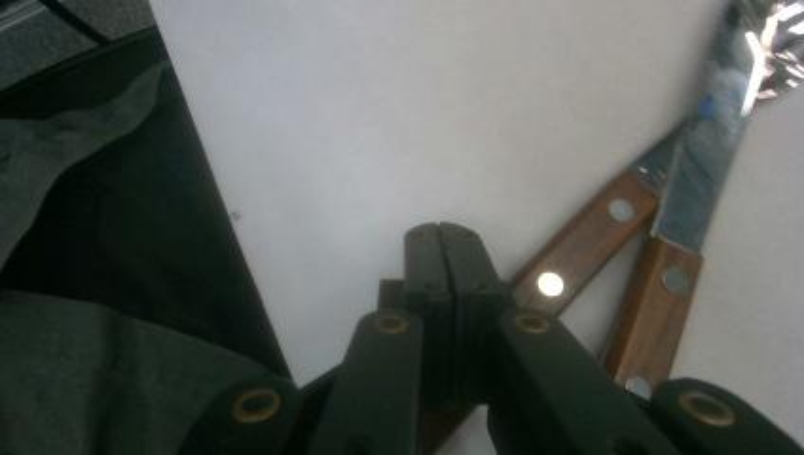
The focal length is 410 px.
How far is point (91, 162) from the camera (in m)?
0.197
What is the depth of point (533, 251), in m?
0.112
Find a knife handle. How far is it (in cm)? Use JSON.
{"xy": [621, 209], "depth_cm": 10.4}
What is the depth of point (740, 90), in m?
0.116
